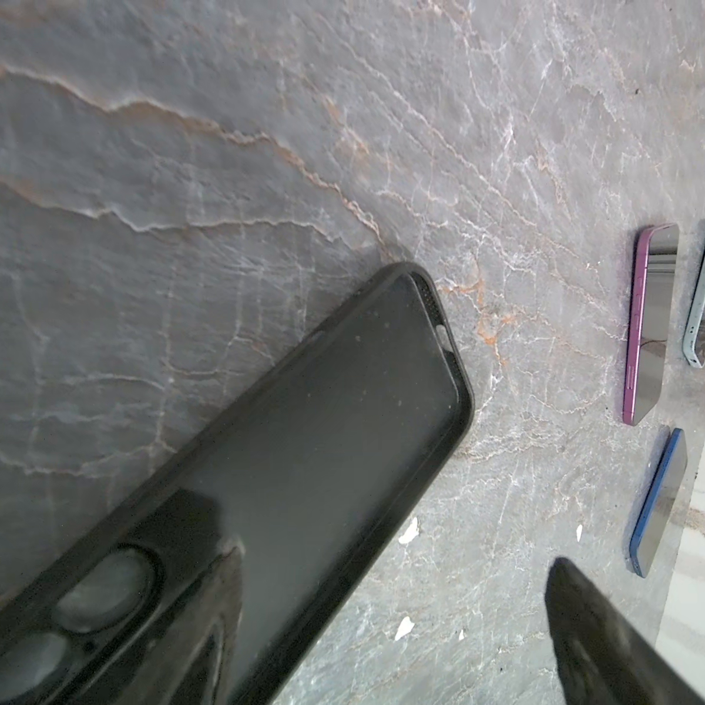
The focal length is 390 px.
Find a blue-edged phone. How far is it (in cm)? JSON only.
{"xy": [673, 461], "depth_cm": 42.5}
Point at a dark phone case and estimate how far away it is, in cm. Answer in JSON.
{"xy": [23, 615], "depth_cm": 7.7}
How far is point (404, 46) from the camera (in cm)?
12.6
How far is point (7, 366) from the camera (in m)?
0.075
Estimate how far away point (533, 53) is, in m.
0.173
